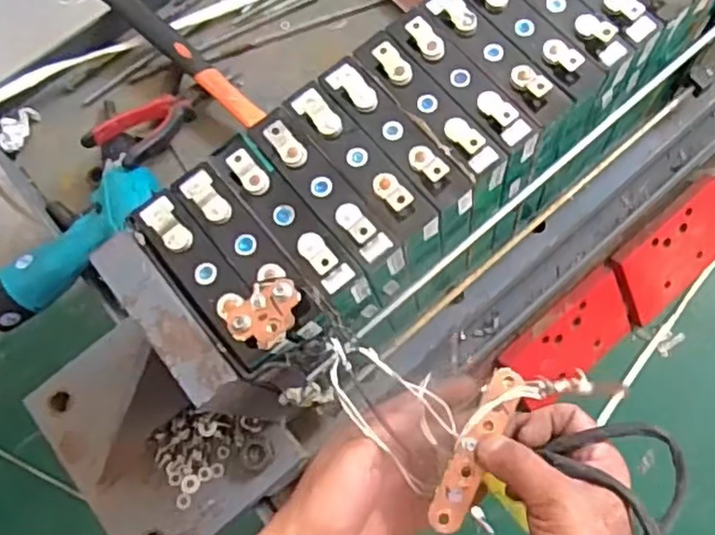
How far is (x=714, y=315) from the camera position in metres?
1.32

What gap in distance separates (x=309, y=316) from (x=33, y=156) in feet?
1.86

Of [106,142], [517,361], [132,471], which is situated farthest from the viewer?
[517,361]

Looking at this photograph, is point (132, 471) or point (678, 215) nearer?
point (132, 471)

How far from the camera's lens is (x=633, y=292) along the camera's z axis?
126.4 cm

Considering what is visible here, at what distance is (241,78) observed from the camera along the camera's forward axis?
0.84 meters

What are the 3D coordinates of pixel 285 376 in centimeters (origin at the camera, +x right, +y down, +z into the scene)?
(-4.6, 7.3, 46.8)

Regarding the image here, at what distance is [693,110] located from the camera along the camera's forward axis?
2.137 ft

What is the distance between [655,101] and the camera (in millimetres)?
635

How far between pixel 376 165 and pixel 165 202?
0.14 metres

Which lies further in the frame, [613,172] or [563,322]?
[563,322]

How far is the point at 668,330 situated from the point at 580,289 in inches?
11.45

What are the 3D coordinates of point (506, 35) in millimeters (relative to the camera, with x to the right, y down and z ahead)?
(107, -166, 466)

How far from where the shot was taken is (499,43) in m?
0.47

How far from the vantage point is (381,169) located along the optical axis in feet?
1.48

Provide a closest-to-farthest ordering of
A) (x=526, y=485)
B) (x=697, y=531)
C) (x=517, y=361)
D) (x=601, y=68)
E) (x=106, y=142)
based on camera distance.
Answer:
1. (x=526, y=485)
2. (x=601, y=68)
3. (x=106, y=142)
4. (x=517, y=361)
5. (x=697, y=531)

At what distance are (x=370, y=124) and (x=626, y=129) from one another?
31.2 centimetres

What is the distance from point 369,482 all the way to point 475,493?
0.217 feet

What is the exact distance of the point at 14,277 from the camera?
27.90 inches

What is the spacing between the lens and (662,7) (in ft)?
1.51

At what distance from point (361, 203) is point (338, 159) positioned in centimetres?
3.6

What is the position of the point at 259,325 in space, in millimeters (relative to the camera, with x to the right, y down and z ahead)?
(-58, 34, 417)

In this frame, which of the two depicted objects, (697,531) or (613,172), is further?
(697,531)
